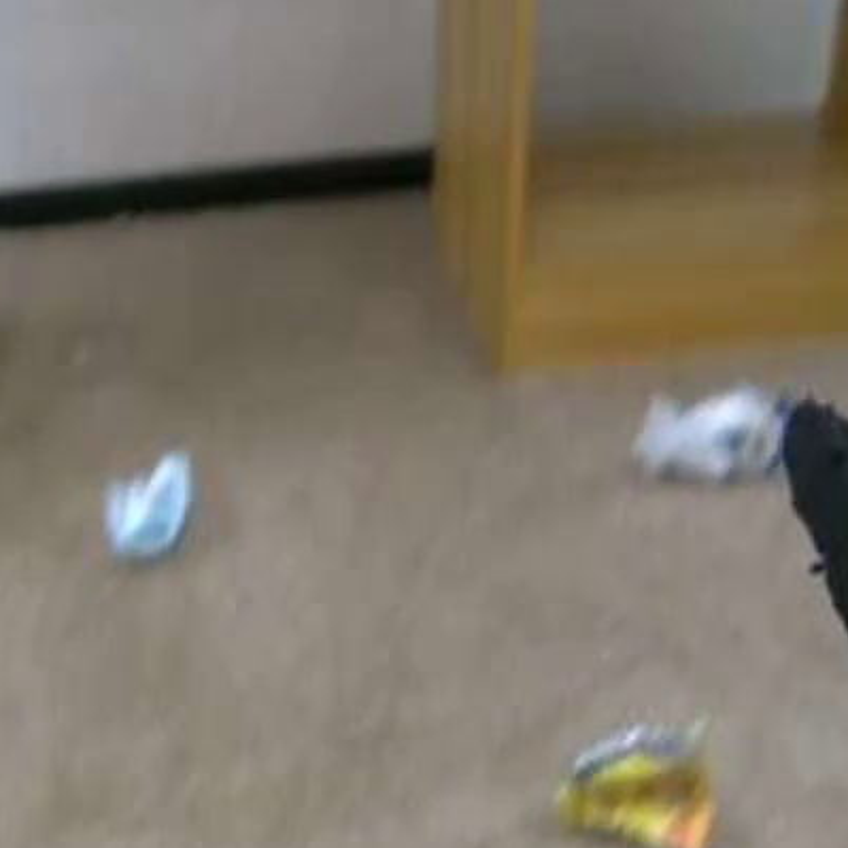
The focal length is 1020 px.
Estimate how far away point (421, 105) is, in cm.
150.1
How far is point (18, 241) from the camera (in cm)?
148.5
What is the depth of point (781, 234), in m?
1.141
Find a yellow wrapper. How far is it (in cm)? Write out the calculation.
Position in the image: (638, 787)
Endpoints: (557, 802), (712, 792)
Size in the image = √((712 − 557)² + (802 − 792)²) = 155 px
Real size ≈ 9.9 cm
Depth = focal length × real size / size in the image = 1020 × 9.9 / 155 = 65.1 cm
